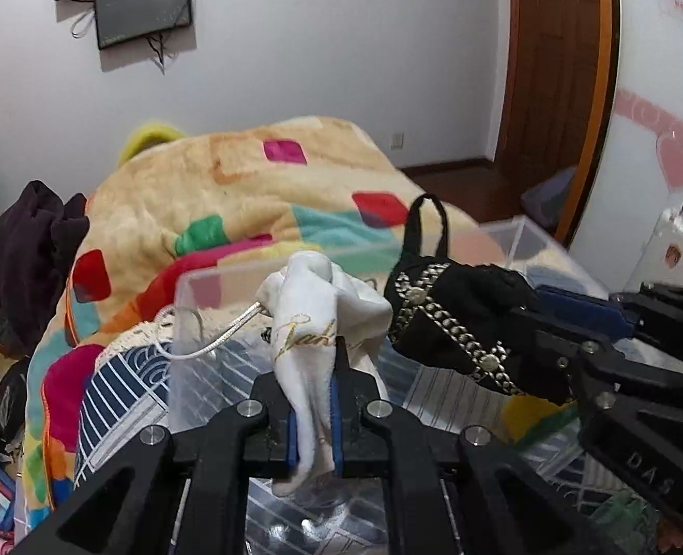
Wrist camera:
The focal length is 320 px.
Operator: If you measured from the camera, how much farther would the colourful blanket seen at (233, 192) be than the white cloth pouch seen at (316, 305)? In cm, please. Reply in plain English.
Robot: How much farther the colourful blanket seen at (233, 192) is than the white cloth pouch seen at (316, 305) from the camera: 42.8 centimetres.
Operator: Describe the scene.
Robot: A robot's black grippers are working in a bedroom, with one holding a white drawstring pouch and another at a black item with a silver chain. A clear plastic container sits on blue patterned fabric beneath them. Behind it are a colourful blanket, a pale wall and a brown door.
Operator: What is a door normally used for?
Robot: It is used to close off or give access to a room.
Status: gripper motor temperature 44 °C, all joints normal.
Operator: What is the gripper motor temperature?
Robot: 44 °C
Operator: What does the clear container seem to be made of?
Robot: It seems to be made of transparent plastic.
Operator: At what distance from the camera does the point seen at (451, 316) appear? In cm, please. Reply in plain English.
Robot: Looking through the camera, the point seen at (451, 316) is about 13.2 centimetres away.
